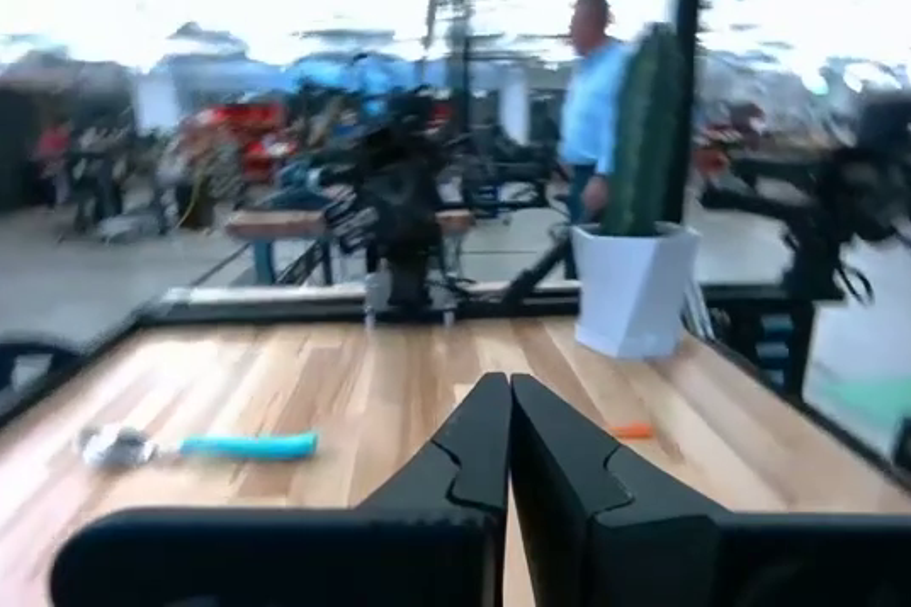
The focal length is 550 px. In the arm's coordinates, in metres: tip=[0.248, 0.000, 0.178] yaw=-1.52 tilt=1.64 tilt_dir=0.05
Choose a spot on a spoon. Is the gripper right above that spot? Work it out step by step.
Spoon: at (113, 446)
Going straight down, the gripper lands: below the image
Gap right in the image ≈ -0.295 m
Gap up in the image ≈ 0.287 m
Image right, in the arm's axes = (cos(yaw), sin(yaw)) = (cos(-1.52), sin(-1.52)) = (0.051, -0.999)
Image up, in the arm's axes = (-sin(yaw), cos(yaw)) = (0.999, 0.051)
Move = gap right · image right + gap up · image up = -0.295 · (0.051, -0.999) + 0.287 · (0.999, 0.051) = (0.272, 0.309) m
Goal = tip + move = (0.248, 0.000) + (0.272, 0.309) = (0.520, 0.309) m
Length of the move = √(0.272² + 0.309²) = 0.412 m
Lined up (within 0.02 m)? 0.412 ≥ 0.02, so no
